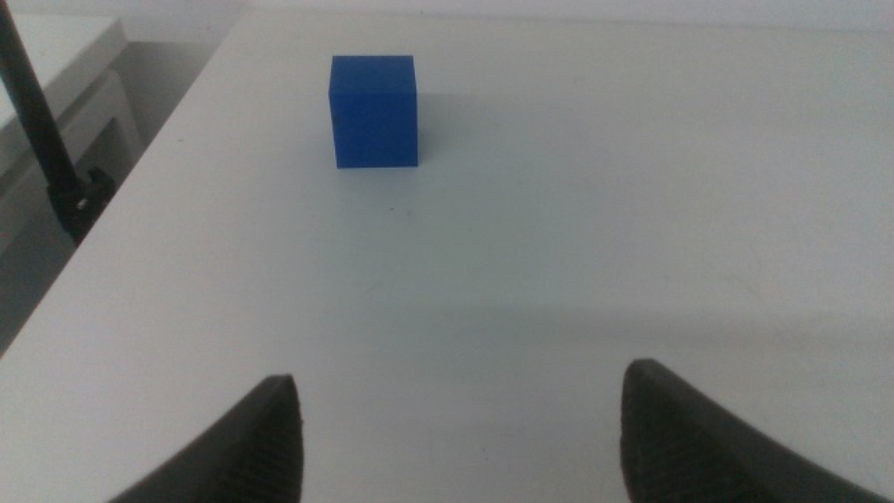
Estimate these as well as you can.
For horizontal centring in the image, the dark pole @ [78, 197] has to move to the right.
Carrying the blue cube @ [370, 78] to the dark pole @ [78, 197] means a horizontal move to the left in the frame.
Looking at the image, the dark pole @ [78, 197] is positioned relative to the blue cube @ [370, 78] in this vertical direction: down.
